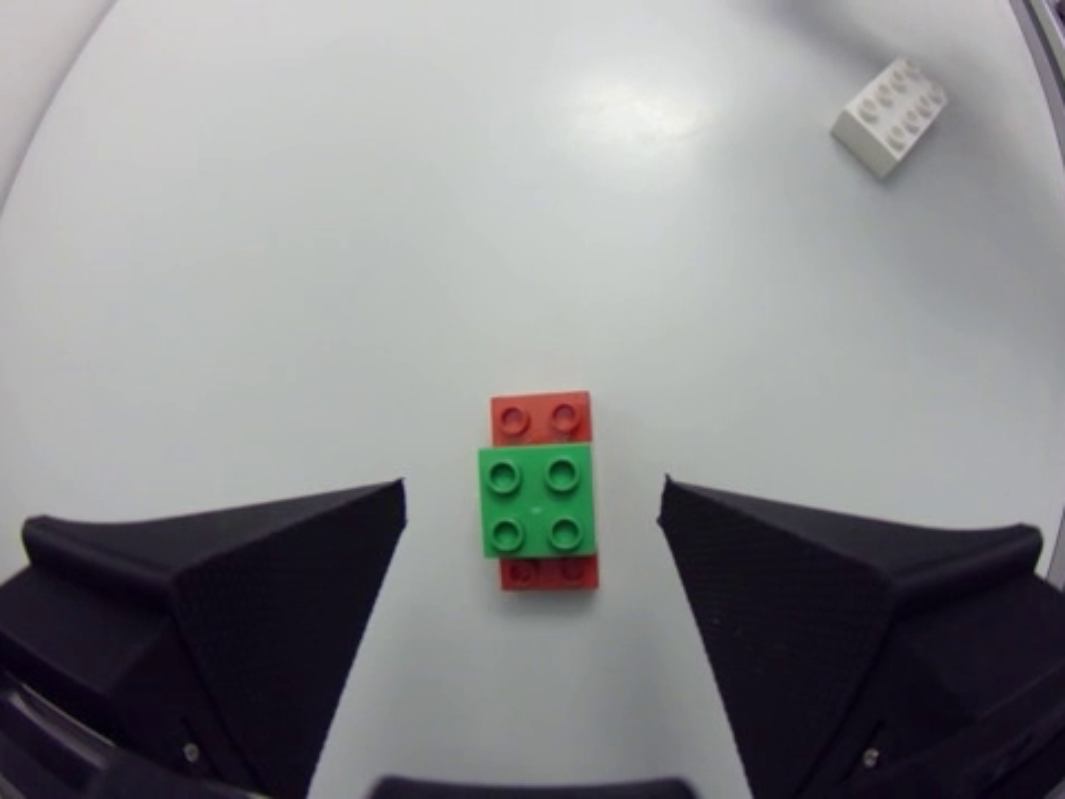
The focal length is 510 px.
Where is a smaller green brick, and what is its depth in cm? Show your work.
Location: (535, 478)
Edge pixels: (482, 504), (593, 498)
Size in pixels = √((593 − 482)² + (504 − 498)²) = 111 px
Physical size ≈ 3.2 cm
Distance = focal length × physical size / size in pixels = 510 × 3.2 / 111 = 14.7 cm
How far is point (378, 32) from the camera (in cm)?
21.7
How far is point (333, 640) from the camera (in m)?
0.081
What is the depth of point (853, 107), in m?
0.155
